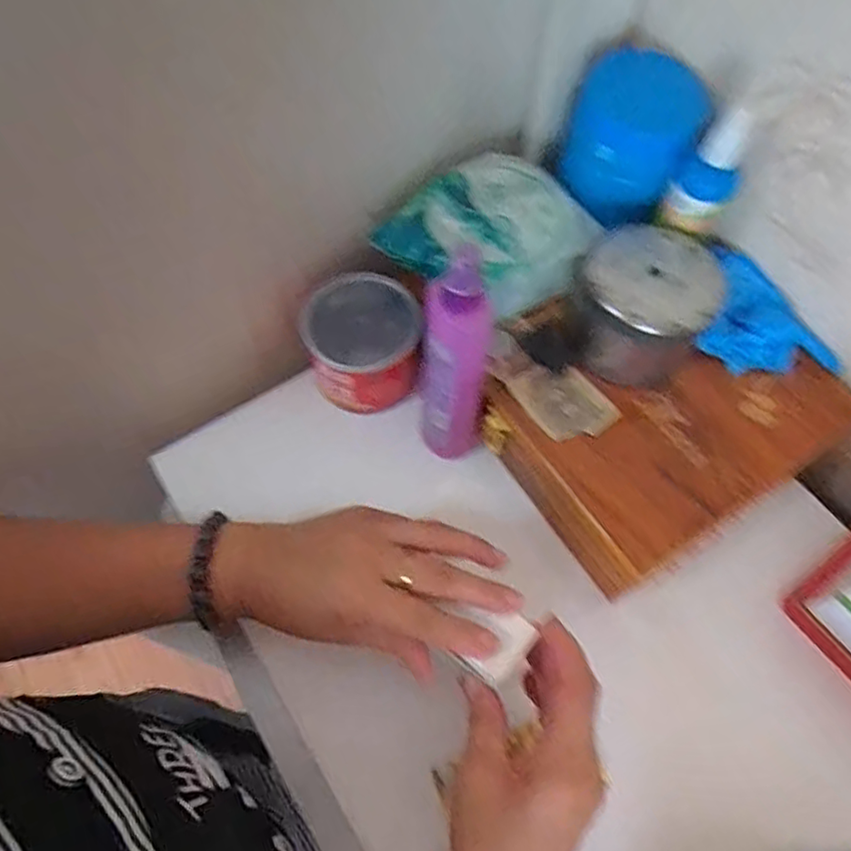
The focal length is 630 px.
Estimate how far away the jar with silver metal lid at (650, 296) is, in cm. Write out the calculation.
Edges: (650, 224), (650, 387)
Physical size ≈ 11.1 cm
Apparent size = 387 − 224 = 163 px
Depth = focal length × physical size ÷ apparent size = 630 × 11.1 ÷ 163 = 42.9 cm
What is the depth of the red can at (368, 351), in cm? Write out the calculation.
Edges: (360, 272), (360, 414)
Physical size ≈ 10.8 cm
Apparent size = 414 − 272 = 142 px
Depth = focal length × physical size ÷ apparent size = 630 × 10.8 ÷ 142 = 47.9 cm
